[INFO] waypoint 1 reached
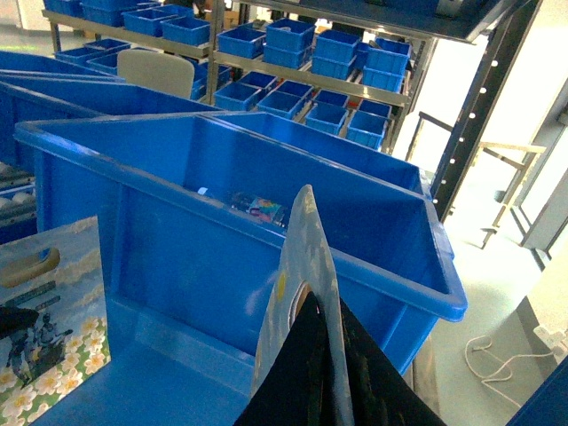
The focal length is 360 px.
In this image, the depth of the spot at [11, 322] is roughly ten inches.
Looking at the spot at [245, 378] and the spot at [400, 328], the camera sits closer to the spot at [400, 328].
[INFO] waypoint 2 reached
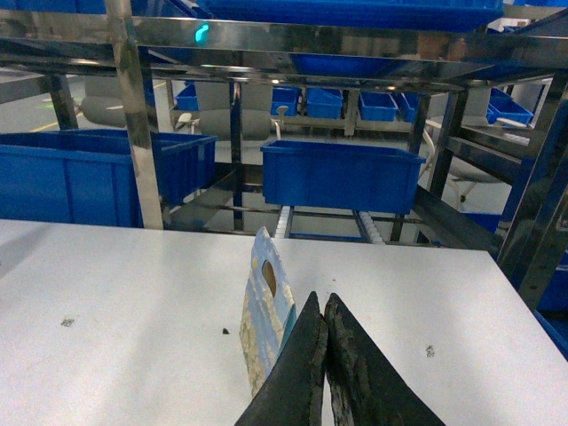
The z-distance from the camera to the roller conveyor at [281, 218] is thirty-seven inches.
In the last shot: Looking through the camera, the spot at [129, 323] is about eighteen inches away.
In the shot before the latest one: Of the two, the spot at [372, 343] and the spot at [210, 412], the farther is the spot at [210, 412].
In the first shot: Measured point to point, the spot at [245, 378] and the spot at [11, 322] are eight inches apart.
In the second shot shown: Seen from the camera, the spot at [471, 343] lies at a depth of eighteen inches.
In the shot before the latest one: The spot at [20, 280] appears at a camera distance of ten inches.
